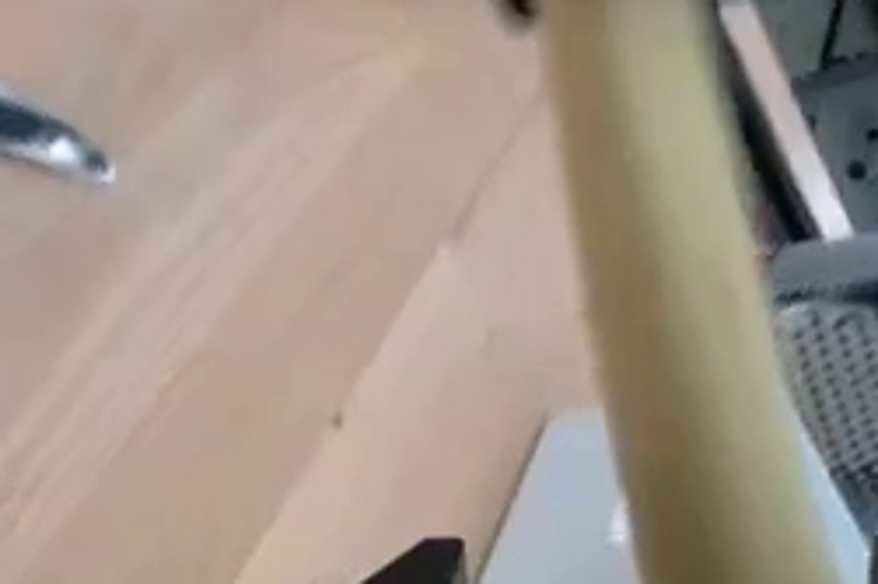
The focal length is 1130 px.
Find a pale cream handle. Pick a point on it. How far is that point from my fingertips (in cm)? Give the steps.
Where the fingertips would meet: at (663, 583), depth ≈ 10.9 cm
Pale cream handle: at (732, 543), depth ≈ 8.7 cm
Ahead = object depth - fingertip depth = 8.7 - 10.9 = -2.2 cm
Right of the fingertips ≈ 0.3 cm
Down from the fingertips ≈ -0.7 cm
Distance = sqrt(ahead^2 + right^2 + down^2) = sqrt((-2.2)^2 + 0.3^2 + (-0.7)^2) = 2.3 cm
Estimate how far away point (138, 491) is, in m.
0.28
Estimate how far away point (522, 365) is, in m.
0.43
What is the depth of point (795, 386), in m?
0.56
